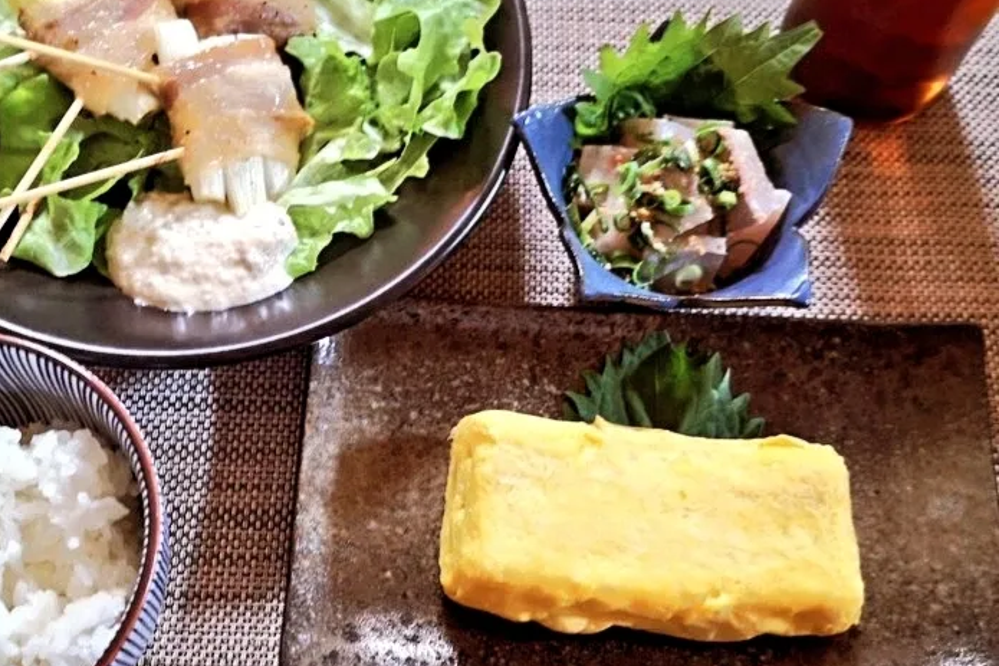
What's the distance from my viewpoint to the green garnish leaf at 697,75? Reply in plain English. The camera's distance to the green garnish leaf at 697,75 comes out to 0.517 m.
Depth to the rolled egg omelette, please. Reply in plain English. Looking through the camera, the rolled egg omelette is about 0.464 m away.
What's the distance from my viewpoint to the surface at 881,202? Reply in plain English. In this image, the depth of the surface at 881,202 is roughly 0.553 m.
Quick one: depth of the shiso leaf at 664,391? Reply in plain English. The shiso leaf at 664,391 lies at roughly 0.500 m from the camera.
